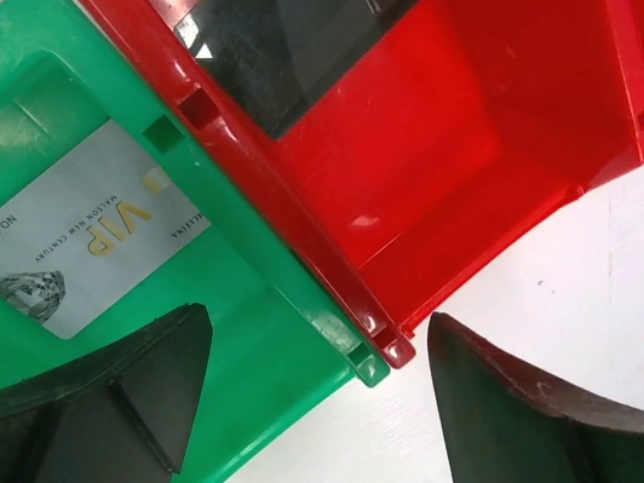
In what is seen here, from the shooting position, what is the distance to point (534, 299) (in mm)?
292

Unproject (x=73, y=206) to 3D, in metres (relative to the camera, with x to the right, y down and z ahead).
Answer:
(-0.093, -0.013, 0.179)

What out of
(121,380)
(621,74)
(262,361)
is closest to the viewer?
(121,380)

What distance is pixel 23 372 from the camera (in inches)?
7.45

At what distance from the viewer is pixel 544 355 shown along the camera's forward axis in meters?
0.319

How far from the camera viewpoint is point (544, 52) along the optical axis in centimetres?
16.9

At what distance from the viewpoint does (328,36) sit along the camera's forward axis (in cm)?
18.4

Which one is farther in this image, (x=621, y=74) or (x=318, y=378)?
(x=318, y=378)

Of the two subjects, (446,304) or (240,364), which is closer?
(240,364)

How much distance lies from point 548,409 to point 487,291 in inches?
8.39

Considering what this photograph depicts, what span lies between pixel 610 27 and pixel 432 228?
4.19 inches

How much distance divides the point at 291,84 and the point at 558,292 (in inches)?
8.60

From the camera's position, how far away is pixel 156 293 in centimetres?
20.2

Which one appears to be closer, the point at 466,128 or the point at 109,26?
the point at 109,26

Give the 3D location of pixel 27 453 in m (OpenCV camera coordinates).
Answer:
(-0.040, 0.029, 0.064)

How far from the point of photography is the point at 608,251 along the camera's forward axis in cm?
29.9

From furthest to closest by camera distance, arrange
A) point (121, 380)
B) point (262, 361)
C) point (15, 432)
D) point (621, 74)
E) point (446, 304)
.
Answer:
point (446, 304)
point (262, 361)
point (621, 74)
point (121, 380)
point (15, 432)

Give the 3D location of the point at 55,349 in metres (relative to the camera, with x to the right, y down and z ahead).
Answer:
(-0.110, 0.045, 0.194)

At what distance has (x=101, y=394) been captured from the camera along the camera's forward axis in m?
0.083

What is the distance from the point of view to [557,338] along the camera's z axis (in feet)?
1.037

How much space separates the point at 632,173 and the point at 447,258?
157 mm

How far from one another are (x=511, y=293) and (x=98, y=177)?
0.230 meters

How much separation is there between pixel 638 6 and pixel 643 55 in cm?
1.6
